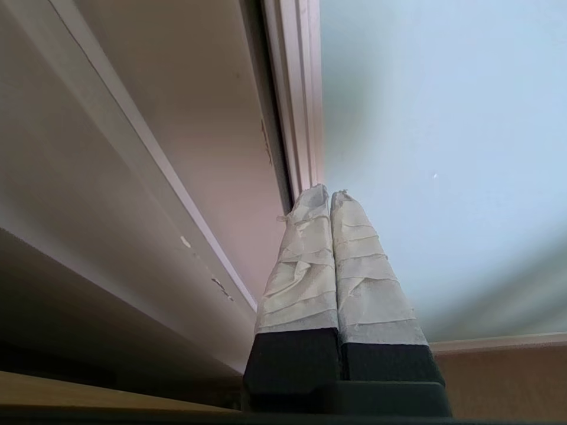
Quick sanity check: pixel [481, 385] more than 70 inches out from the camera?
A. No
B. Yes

A.

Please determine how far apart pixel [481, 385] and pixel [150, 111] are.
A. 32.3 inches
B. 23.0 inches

A.

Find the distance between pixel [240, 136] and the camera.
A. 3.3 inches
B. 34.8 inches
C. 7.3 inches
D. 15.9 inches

C.

